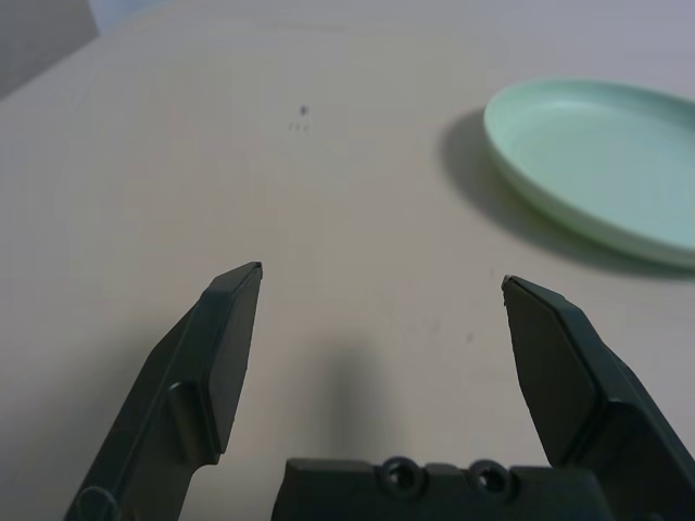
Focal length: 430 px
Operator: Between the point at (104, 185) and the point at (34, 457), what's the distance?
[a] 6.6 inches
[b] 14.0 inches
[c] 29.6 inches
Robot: [a] 6.6 inches
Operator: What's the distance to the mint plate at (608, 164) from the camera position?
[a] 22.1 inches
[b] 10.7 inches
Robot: [b] 10.7 inches
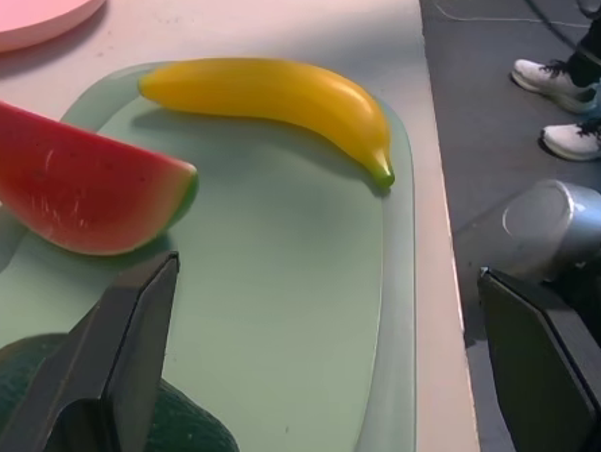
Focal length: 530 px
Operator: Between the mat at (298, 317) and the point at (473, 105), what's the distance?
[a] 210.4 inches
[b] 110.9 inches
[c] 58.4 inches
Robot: [c] 58.4 inches
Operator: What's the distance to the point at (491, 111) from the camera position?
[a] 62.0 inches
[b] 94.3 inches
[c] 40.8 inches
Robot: [a] 62.0 inches
